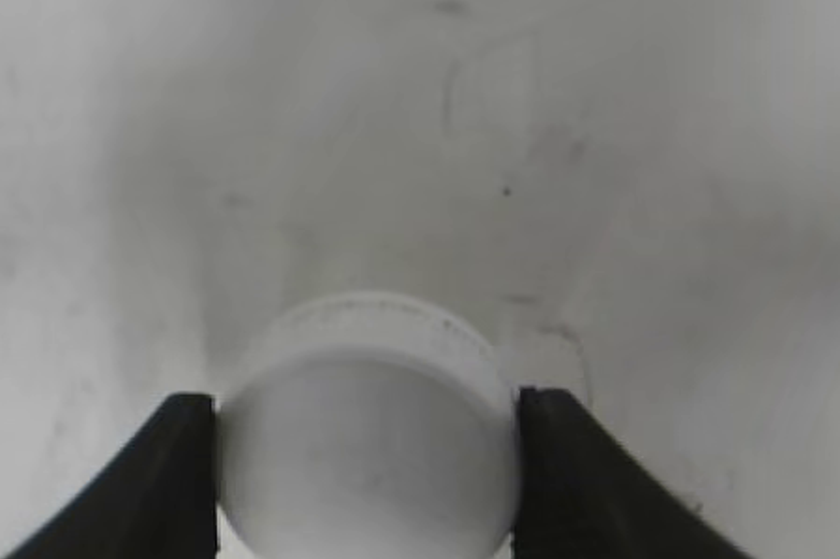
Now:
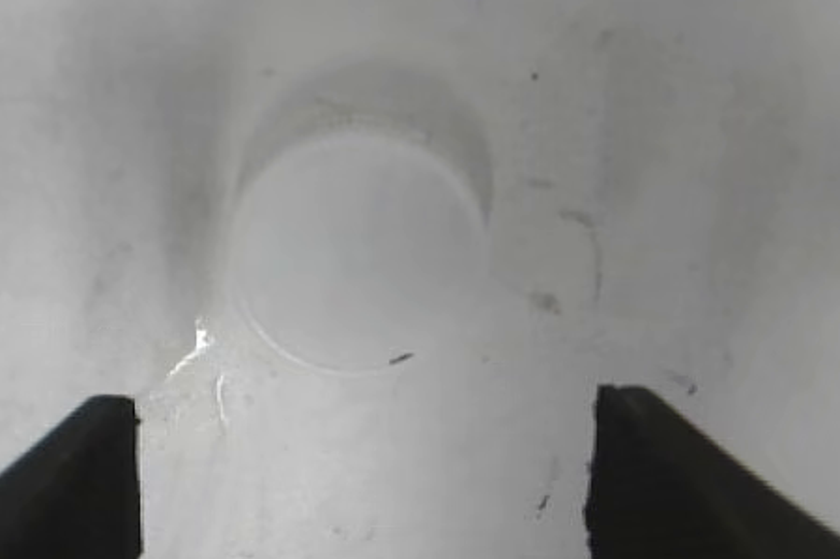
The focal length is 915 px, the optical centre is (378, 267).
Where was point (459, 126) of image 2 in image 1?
[431, 245]
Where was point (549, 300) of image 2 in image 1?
hidden
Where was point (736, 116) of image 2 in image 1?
[717, 221]
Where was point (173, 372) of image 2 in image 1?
hidden
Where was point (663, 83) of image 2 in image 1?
[639, 192]
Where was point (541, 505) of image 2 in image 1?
out of view
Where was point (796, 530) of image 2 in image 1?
on the gripper
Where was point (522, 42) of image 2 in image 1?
[490, 158]
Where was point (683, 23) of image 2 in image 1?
[655, 131]
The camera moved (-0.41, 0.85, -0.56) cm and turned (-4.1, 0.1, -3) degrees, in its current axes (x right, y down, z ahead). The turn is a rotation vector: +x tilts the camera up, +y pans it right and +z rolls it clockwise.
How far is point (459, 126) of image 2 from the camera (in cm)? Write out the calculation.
Same point in image 1: (431, 245)
Lens distortion: small
Corrected for the turn = (431, 245) rotated by (4.1, -0.1, 3) degrees = (432, 182)
Parallax in y = 182 − 126 = 56 px
Pixels from centre = 182 − 267 = -85 px
Depth = (focal length × move down − pixels from centre × move ahead) / parallax = (915 × 0.85 − (-85) × (-0.56)) / 56 = (777.75 − 47.6) / 56 = 730.15 / 56 = 13.0 cm
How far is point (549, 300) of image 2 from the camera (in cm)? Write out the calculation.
Same point in image 1: hidden, so can't triangulate
Depth by eye ≈ 14.1 cm
